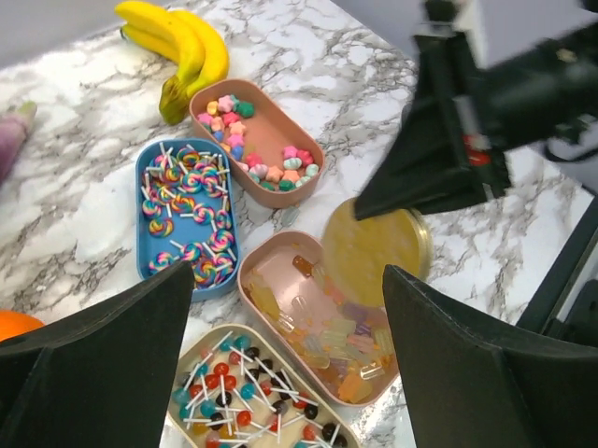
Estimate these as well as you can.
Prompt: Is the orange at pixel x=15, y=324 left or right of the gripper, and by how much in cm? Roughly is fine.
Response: 23 cm to the left

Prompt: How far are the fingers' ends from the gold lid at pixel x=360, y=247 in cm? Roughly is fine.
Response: approximately 13 cm

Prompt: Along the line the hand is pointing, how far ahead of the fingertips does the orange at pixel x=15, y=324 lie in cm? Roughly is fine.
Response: approximately 5 cm

